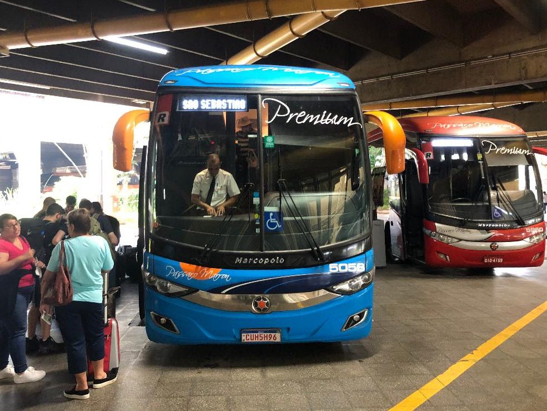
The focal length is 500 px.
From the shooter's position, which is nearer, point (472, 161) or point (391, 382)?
point (391, 382)

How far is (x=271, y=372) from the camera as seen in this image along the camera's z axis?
5125mm

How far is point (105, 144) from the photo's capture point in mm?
23411

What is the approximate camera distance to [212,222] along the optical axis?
5196 millimetres

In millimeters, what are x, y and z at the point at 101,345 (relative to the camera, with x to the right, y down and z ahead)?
(-1594, 1295, 4681)

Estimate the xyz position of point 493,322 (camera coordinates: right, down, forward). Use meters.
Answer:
(3.05, 1.62, 6.97)

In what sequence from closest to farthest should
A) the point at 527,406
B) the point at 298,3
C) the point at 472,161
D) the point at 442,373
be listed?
the point at 527,406 → the point at 442,373 → the point at 298,3 → the point at 472,161

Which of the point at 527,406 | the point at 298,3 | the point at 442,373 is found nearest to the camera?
the point at 527,406

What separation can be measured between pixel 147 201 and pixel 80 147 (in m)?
33.9

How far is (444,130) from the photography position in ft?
34.4

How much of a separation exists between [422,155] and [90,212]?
6245 millimetres

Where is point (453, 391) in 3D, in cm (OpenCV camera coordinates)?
(162, 167, 452)

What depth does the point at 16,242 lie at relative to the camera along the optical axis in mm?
4951

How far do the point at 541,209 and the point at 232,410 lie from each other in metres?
8.54

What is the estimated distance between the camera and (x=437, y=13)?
10.2m

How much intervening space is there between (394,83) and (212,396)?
1048 cm

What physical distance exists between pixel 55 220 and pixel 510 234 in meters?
8.26

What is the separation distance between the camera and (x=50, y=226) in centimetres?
631

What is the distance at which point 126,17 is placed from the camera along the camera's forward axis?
334 inches

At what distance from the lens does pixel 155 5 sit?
873cm

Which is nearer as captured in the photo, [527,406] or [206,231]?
[527,406]

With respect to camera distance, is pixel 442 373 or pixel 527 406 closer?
pixel 527 406

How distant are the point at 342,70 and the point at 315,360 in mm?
9555
